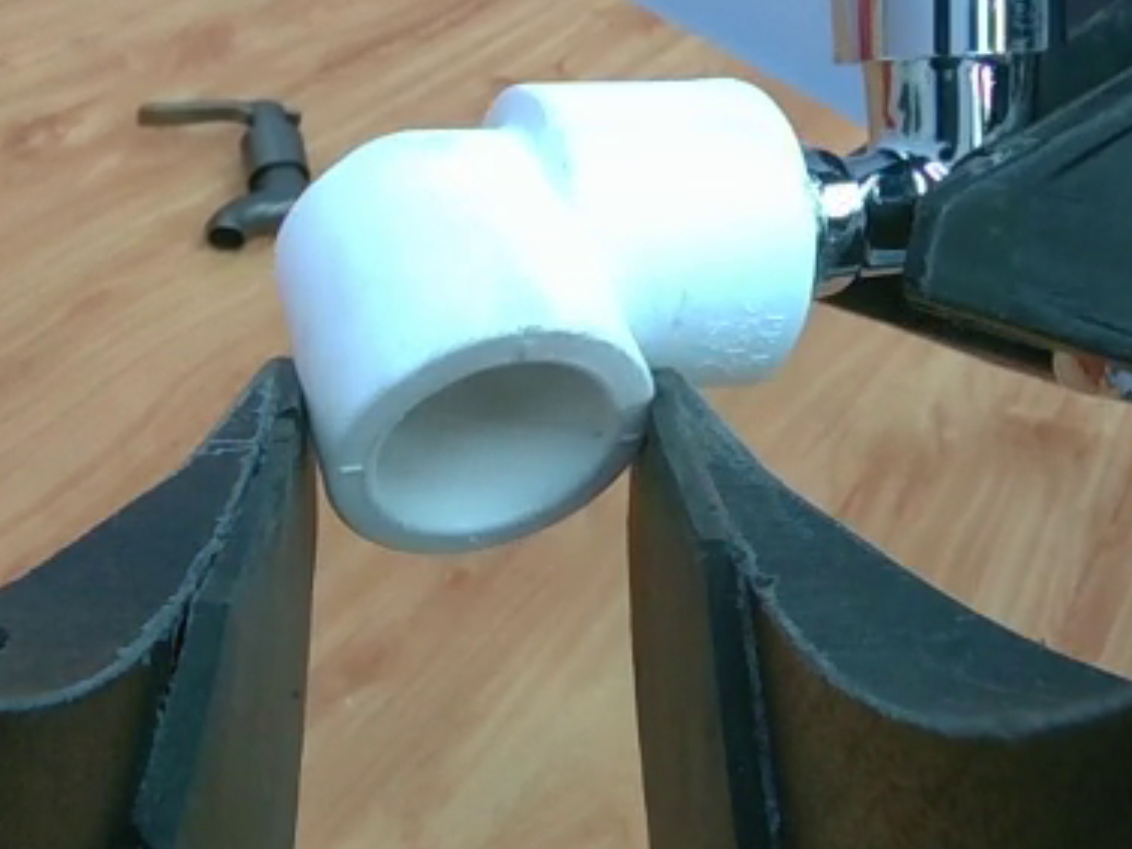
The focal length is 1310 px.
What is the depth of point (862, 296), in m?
0.171
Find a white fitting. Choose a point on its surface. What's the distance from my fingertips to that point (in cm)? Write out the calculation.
Where the fingertips would meet: at (480, 394), depth ≈ 14.9 cm
White fitting: at (561, 251), depth ≈ 12.6 cm
Forward = object depth - fingertip depth = 12.6 - 14.9 = -2.3 cm
Right of the fingertips ≈ 0.8 cm
Down from the fingertips ≈ -1.6 cm
Total distance = sqrt(forward^2 + right^2 + down^2) = sqrt((-2.3)^2 + 0.8^2 + (-1.6)^2) = 2.9 cm
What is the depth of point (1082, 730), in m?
0.042
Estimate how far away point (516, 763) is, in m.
0.422
